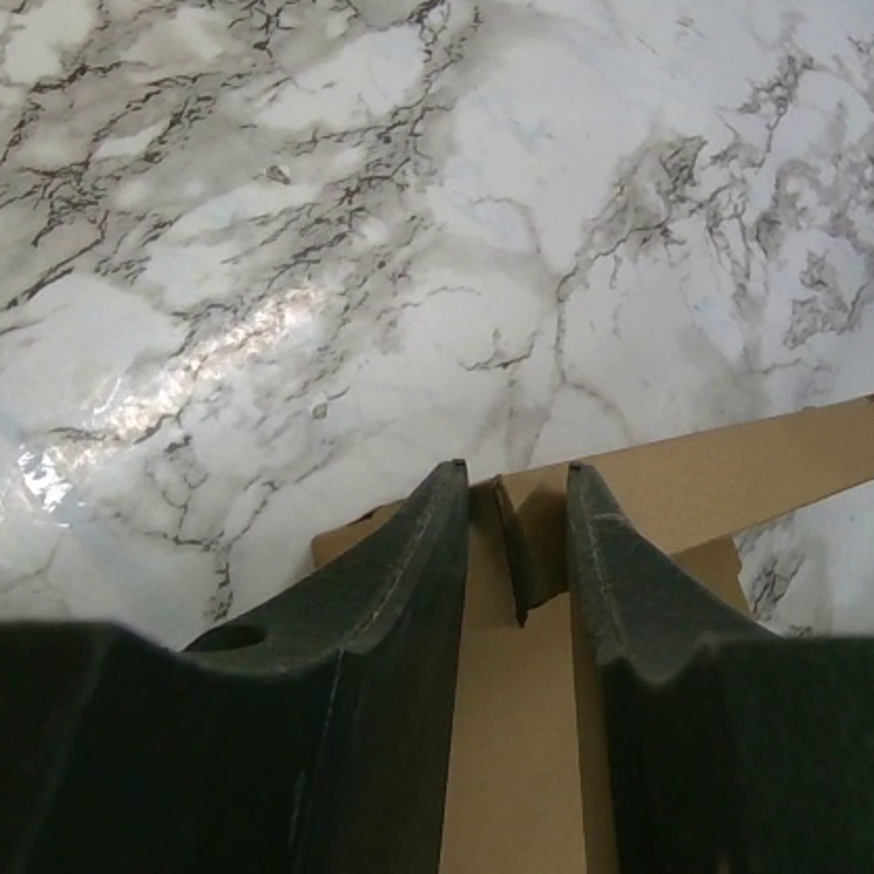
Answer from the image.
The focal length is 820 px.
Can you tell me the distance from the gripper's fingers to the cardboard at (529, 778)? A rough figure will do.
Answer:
11cm.
